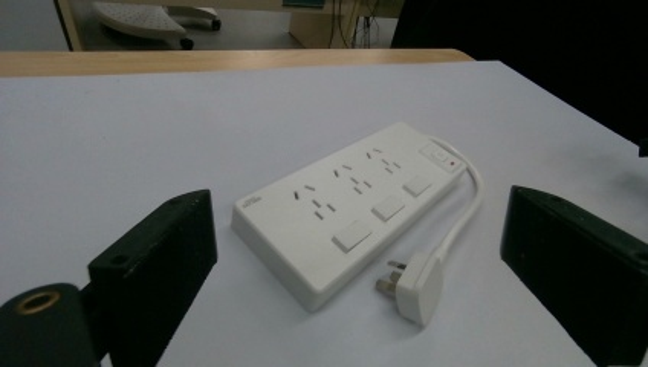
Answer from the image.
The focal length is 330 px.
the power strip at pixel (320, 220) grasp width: 8.5 centimetres
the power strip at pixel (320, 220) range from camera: 23.1 centimetres
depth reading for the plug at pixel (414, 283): 20.2 centimetres
